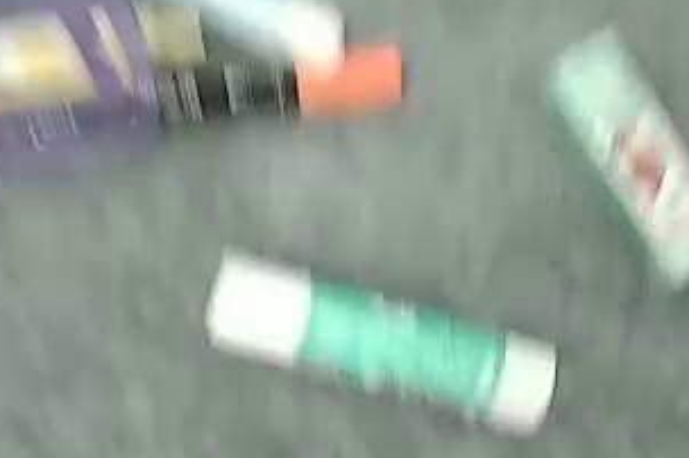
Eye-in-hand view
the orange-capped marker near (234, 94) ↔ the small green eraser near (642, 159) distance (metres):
0.097
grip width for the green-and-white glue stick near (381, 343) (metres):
0.023
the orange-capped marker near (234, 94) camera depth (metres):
0.246
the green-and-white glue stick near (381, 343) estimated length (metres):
0.082
